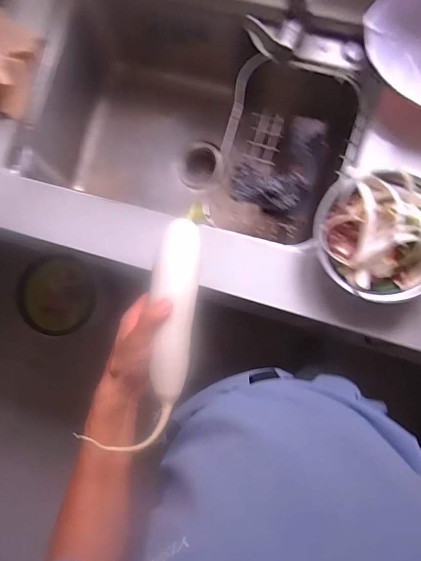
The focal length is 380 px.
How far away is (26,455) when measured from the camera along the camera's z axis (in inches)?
63.32

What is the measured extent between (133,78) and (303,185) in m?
0.504

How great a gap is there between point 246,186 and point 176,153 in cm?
28.3

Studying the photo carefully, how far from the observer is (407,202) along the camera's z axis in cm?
60.8

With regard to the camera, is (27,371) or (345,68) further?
(27,371)

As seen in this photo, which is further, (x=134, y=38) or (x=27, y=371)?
(x=27, y=371)

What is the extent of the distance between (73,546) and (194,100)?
91.3 centimetres

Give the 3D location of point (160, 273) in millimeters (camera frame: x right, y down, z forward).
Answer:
(-58, -6, 431)

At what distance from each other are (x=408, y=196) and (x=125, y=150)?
26.01 inches

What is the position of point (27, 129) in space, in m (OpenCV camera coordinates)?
(-0.363, -0.294, 0.774)

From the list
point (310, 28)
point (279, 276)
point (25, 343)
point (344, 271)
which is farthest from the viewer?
point (25, 343)

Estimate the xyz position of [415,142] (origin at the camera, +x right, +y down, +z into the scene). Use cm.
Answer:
(36.0, -23.8, 72.5)

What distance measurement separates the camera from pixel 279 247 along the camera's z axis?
672 millimetres

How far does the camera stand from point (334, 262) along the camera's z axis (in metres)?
0.618

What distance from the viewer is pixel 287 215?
789 millimetres

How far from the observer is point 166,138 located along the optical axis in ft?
3.209

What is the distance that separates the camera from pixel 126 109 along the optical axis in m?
0.991

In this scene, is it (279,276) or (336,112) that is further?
(336,112)

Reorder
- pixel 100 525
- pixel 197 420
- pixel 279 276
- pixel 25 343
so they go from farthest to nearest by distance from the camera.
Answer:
1. pixel 25 343
2. pixel 279 276
3. pixel 197 420
4. pixel 100 525

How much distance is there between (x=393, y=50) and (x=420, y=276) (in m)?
0.366

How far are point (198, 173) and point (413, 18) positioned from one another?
1.584ft

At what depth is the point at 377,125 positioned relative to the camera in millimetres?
765

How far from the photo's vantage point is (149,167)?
38.75 inches
